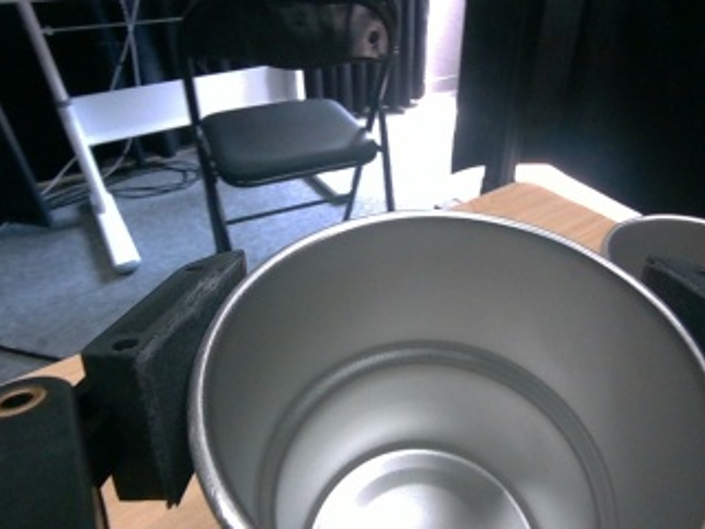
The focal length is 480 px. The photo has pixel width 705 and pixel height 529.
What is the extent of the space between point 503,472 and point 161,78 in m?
2.023

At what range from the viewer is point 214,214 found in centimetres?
109.4

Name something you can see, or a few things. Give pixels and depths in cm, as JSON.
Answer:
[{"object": "silver cup", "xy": [459, 373], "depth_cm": 10.1}]

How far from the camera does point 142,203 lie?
1.792 m

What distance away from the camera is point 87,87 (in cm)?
164.8

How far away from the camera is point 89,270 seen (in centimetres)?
149.6

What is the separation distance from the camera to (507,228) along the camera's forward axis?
0.090 meters

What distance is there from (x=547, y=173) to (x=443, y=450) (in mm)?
1556

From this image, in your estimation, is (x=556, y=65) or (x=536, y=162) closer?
(x=556, y=65)

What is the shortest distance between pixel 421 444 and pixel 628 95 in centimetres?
144.6

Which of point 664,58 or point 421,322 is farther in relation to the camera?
point 664,58

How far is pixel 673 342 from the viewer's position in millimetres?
72

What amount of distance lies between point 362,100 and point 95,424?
2.336m

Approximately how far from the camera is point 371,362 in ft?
0.331

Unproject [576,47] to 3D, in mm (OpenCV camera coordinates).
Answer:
(657, -638, 1343)

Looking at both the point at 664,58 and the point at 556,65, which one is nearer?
the point at 664,58

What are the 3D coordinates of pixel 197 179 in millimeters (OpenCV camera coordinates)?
(-592, -327, 1905)

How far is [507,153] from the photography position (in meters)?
1.455
